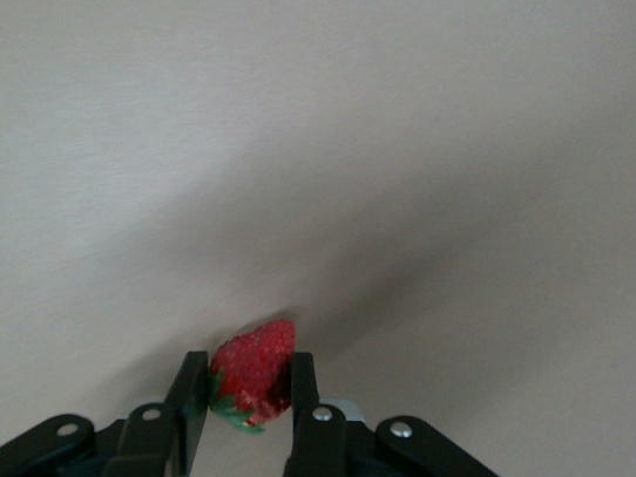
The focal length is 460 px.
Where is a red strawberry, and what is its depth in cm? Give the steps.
Pixel: (250, 367)
Endpoints: (249, 431), (253, 331)
Size in the image = √((253 − 249)² + (431 − 331)²) = 100 px
Real size ≈ 3.2 cm
Distance from the camera = focal length × real size / size in the image = 460 × 3.2 / 100 = 14.7 cm
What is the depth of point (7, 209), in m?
0.167
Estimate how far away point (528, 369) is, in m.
0.187
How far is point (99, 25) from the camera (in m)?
0.165
